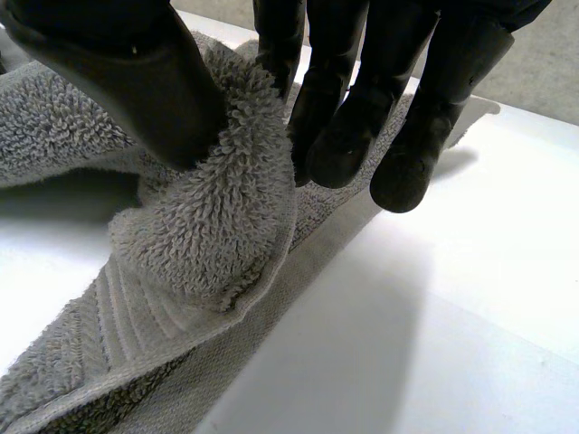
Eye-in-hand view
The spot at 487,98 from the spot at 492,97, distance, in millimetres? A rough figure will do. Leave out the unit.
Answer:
8
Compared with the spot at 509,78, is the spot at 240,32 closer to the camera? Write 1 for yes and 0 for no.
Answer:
0
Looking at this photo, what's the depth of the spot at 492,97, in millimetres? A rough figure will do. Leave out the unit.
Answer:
587
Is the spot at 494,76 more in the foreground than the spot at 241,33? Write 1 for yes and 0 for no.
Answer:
1
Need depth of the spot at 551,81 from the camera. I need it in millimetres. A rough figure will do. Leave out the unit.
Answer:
542
